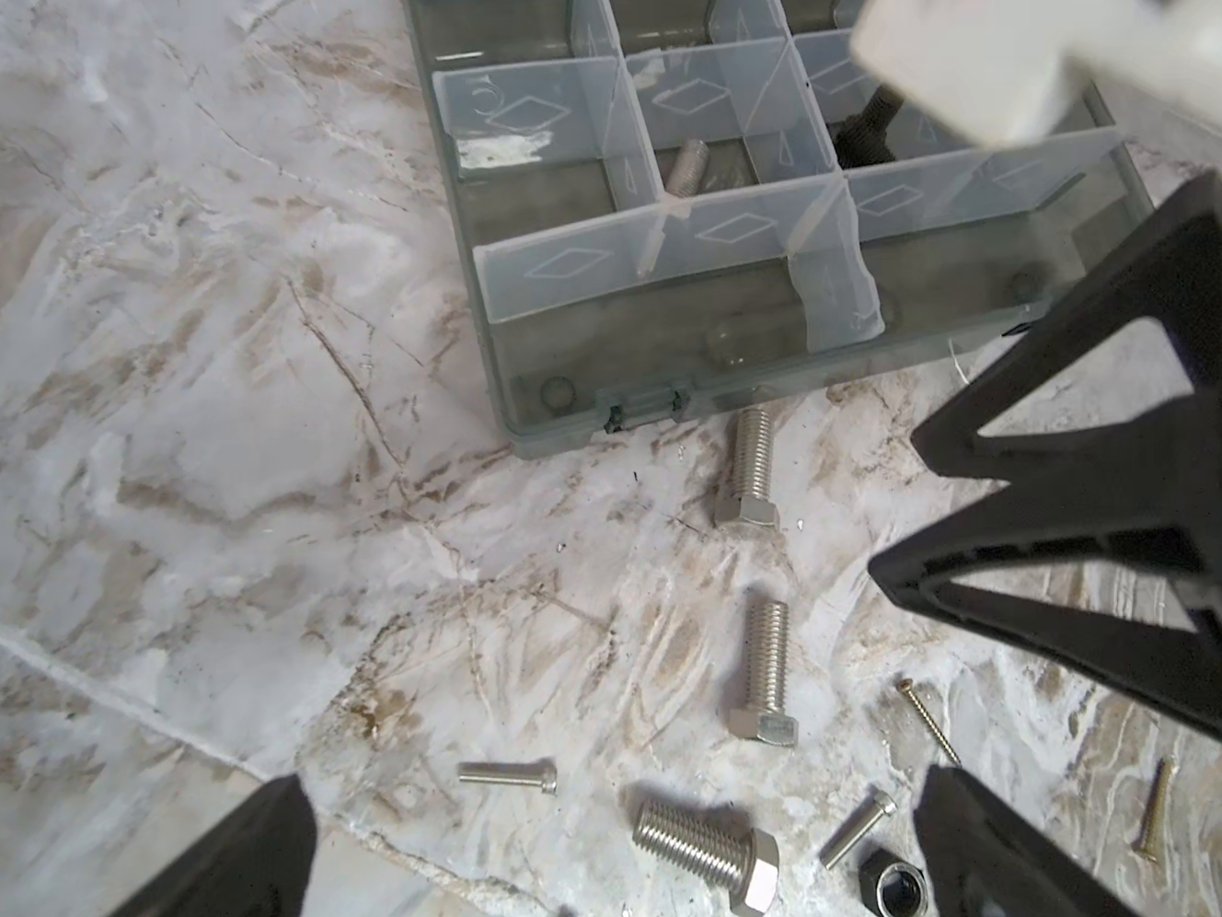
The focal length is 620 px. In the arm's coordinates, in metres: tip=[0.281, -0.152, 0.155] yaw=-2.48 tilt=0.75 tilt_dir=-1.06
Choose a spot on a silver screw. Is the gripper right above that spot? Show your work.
Silver screw: at (738, 863)
Where the gripper would land: (559, 719)
Error right in the picture ≈ 0.063 m
Error up in the picture ≈ -0.044 m
Picture right, in the arm's axes = (cos(yaw), sin(yaw)) = (cos(-2.48), sin(-2.48)) = (-0.789, -0.614)
Picture up, in the arm's axes = (-sin(yaw), cos(yaw)) = (0.614, -0.789)
Move = error right * picture right + error up * picture up = 0.063 * (-0.789, -0.614) + (-0.044) * (0.614, -0.789) = (-0.077, -0.004) m
Goal = tip + move = (0.281, -0.152) + (-0.077, -0.004) = (0.204, -0.156) m
Length of the move = sqrt((-0.077)^2 + (-0.004)^2) = 0.077 m
Lined up (within 0.02 m)? 0.077 >= 0.02, so no
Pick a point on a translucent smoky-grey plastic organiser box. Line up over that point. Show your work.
Translucent smoky-grey plastic organiser box: at (597, 50)
Where the gripper would land: (559, 719)
Error right in the picture ≈ 0.009 m
Error up in the picture ≈ 0.252 m
Picture right, in the arm's axes = (cos(yaw), sin(yaw)) = (cos(-2.48), sin(-2.48)) = (-0.789, -0.614)
Picture up, in the arm's axes = (-sin(yaw), cos(yaw)) = (0.614, -0.789)
Move = error right * picture right + error up * picture up = 0.009 * (-0.789, -0.614) + 0.252 * (0.614, -0.789) = (0.148, -0.204) m
Goal = tip + move = (0.281, -0.152) + (0.148, -0.204) = (0.429, -0.356) m
Length of the move = sqrt(0.148^2 + (-0.204)^2) = 0.252 m
Lined up already (within 0.02 m)? 0.252 >= 0.02, so no
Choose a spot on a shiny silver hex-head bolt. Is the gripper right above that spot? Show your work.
Shiny silver hex-head bolt: at (756, 721)
Where the gripper would land: (559, 719)
Error right in the picture ≈ 0.070 m
Error up in the picture ≈ 0.000 m
Picture right, in the arm's axes = (cos(yaw), sin(yaw)) = (cos(-2.48), sin(-2.48)) = (-0.789, -0.614)
Picture up, in the arm's axes = (-sin(yaw), cos(yaw)) = (0.614, -0.789)
Move = error right * picture right + error up * picture up = 0.070 * (-0.789, -0.614) + 0.000 * (0.614, -0.789) = (-0.055, -0.043) m
Goal = tip + move = (0.281, -0.152) + (-0.055, -0.043) = (0.226, -0.195) m
Length of the move = sqrt((-0.055)^2 + (-0.043)^2) = 0.070 m
Lined up (within 0.02 m)? 0.070 >= 0.02, so no
